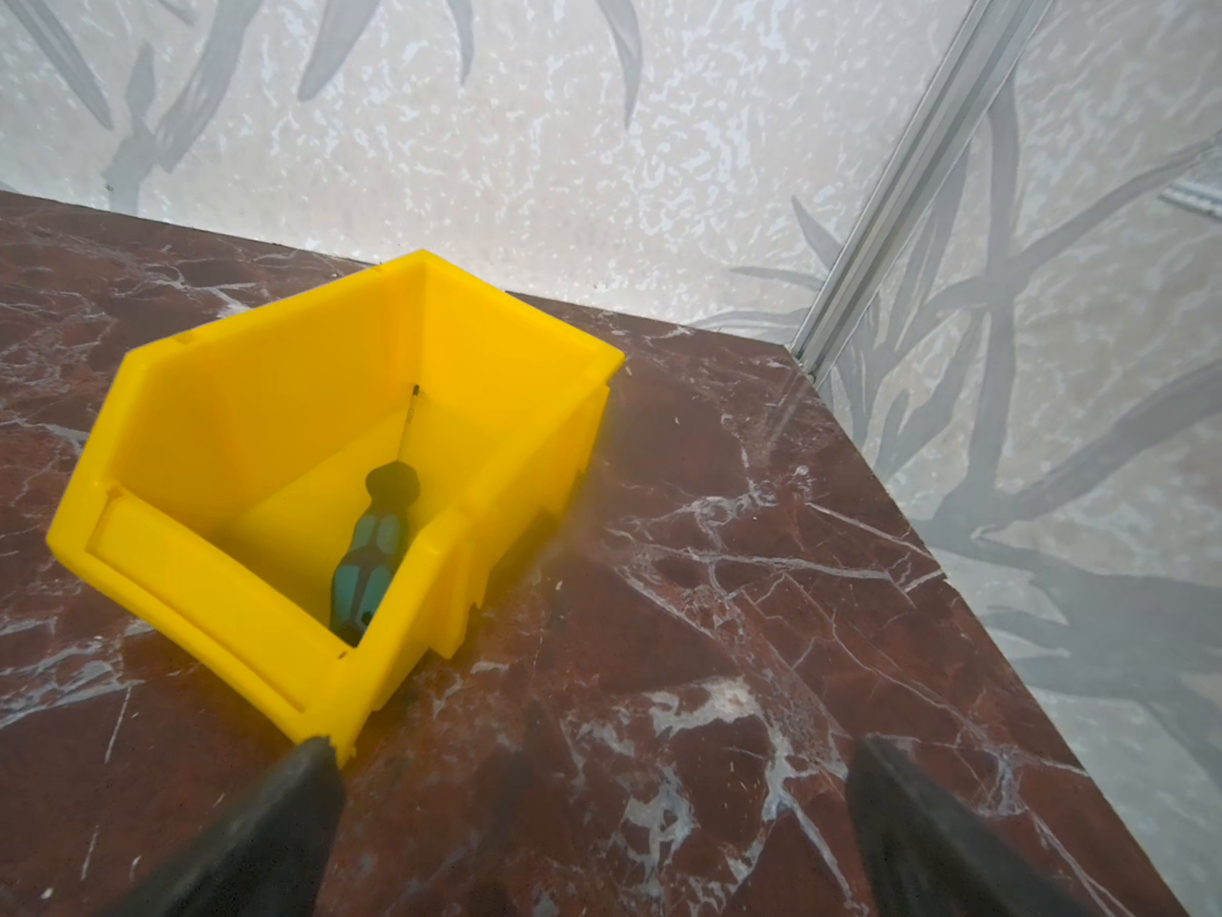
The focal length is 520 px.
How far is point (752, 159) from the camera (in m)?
0.450
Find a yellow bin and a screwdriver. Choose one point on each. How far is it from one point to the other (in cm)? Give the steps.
Yellow bin: pixel (251, 399), depth ≈ 21.2 cm
Screwdriver: pixel (372, 545), depth ≈ 20.1 cm
Offset in the image plane ≈ 7.7 cm
Depth offset = 21.2 - 20.1 = 1.1 cm
Total distance = √(offset in the image plane² + depth offset²) = √(7.7² + 1.1²) = 7.8 cm
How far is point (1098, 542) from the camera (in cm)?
30.7
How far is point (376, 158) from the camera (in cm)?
41.0
